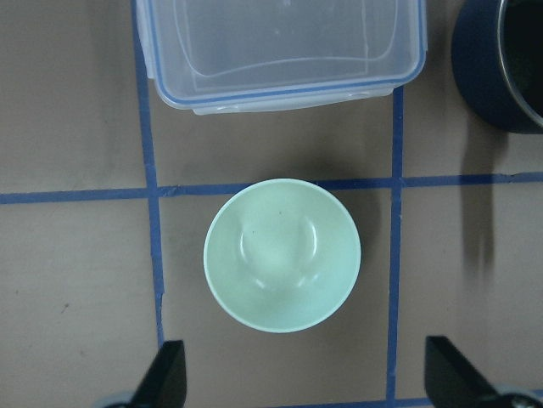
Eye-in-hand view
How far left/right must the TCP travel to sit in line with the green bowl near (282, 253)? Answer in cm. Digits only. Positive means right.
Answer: -0.4
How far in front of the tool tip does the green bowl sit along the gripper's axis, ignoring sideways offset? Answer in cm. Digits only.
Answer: 23.1
